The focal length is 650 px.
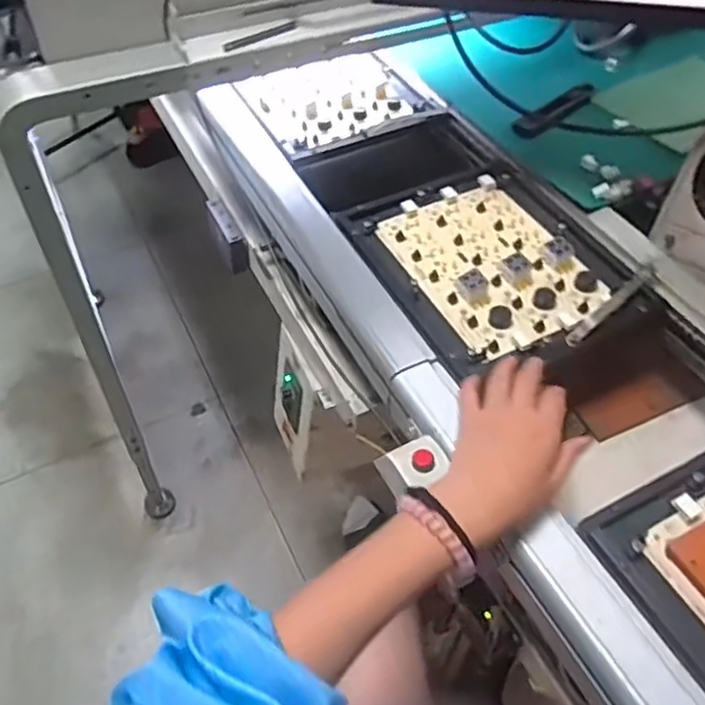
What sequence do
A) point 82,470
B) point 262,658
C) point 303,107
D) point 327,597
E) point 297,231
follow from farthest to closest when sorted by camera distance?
point 82,470 → point 303,107 → point 297,231 → point 327,597 → point 262,658

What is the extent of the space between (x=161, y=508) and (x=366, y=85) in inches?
34.85

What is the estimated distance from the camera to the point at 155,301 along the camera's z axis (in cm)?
167.4

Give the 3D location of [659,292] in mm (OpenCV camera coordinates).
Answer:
(306, -61, 661)

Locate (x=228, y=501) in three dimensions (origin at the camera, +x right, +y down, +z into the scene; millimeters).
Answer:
(-252, 300, 1321)

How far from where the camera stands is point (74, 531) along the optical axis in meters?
1.235

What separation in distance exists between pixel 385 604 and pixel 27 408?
128.2 centimetres

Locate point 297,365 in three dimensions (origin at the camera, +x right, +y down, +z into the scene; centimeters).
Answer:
(-6.9, 1.5, 81.7)

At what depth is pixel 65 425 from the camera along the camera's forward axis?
4.796ft

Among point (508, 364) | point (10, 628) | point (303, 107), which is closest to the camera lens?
point (508, 364)

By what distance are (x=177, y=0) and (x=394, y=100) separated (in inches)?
12.85

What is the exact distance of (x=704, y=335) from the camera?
63.1 centimetres

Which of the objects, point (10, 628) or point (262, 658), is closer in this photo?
point (262, 658)

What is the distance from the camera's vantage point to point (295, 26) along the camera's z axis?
2.355 ft

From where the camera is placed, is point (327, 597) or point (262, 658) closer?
point (262, 658)

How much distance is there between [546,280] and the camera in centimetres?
67.3

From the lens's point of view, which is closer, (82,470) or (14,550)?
(14,550)

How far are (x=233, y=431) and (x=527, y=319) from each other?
91.0cm

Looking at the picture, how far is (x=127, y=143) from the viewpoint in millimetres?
1959

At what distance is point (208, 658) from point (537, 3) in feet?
1.999

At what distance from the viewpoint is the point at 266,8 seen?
710mm

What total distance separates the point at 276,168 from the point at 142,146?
1.370 metres

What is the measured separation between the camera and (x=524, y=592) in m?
0.505
